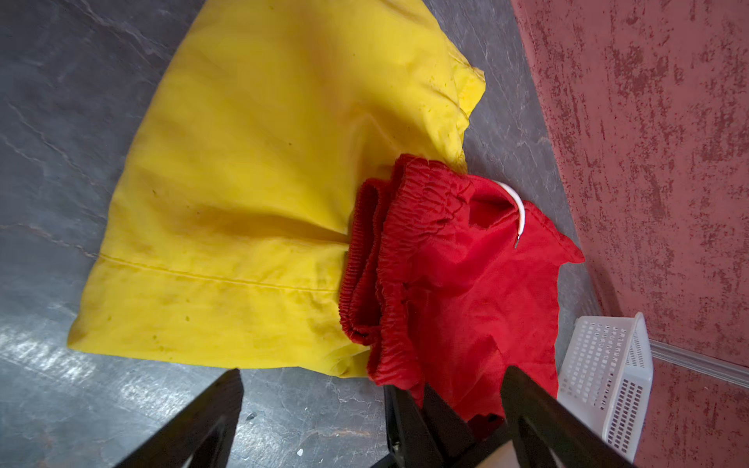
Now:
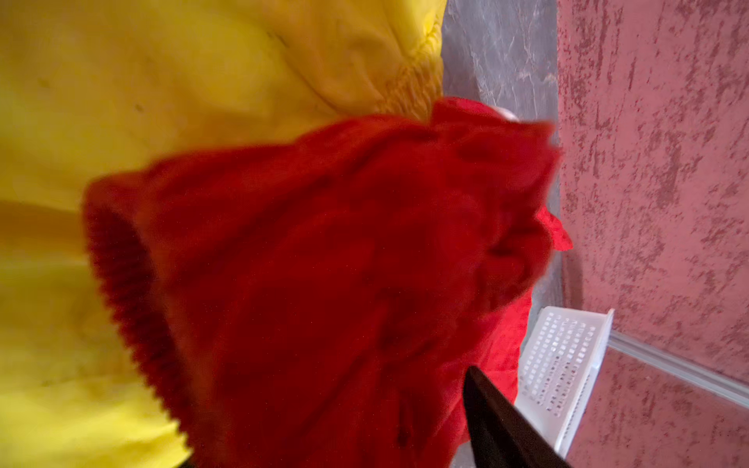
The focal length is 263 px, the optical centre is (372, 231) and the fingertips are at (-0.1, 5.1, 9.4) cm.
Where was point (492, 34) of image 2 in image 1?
[494, 128]
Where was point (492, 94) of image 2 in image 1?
[499, 160]
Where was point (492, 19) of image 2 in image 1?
[493, 121]
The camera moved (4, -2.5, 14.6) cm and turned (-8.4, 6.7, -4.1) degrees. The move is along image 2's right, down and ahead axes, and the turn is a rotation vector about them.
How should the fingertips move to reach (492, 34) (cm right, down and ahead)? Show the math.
Match in image 1: (494, 128)
Lens distortion: small
With the camera's turn undone = (494, 128) rotated by (8.4, -6.7, 4.1) degrees = (474, 95)
Parallax in y = 95 - 34 = 61 px
Pixels from centre = 95 - 231 = -136 px
Depth = (focal length × move down - pixels from centre × move ahead) / parallax = (263 × (-2.5) - (-136) × 14.6) / 61 = (-657.5 - (-1985.6)) / 61 = 1328.1 / 61 = 21.8 cm
Right of the camera ≈ 10.1 cm
Down from the camera ≈ -15.4 cm
Offset = (right, down, depth) - fingertips = (10.1, -15.4, 21.8) - (-0.1, 5.1, 9.4) = (10.2, -20.5, 12.4) cm
Would closing now pinch that exact spot? no
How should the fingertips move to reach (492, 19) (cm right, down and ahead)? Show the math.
Match in image 1: (493, 121)
Lens distortion: small
With the camera's turn undone = (493, 121) rotated by (8.4, -6.7, 4.1) degrees = (474, 88)
Parallax in y = 88 - 19 = 69 px
Pixels from centre = 88 - 231 = -143 px
Depth = (focal length × move down - pixels from centre × move ahead) / parallax = (263 × (-2.5) - (-143) × 14.6) / 69 = (-657.5 - (-2087.8)) / 69 = 1430.3 / 69 = 20.7 cm
Right of the camera ≈ 9.6 cm
Down from the camera ≈ -15.7 cm
Offset = (right, down, depth) - fingertips = (9.6, -15.7, 20.7) - (-0.1, 5.1, 9.4) = (9.7, -20.8, 11.3) cm
Would closing now pinch that exact spot? no
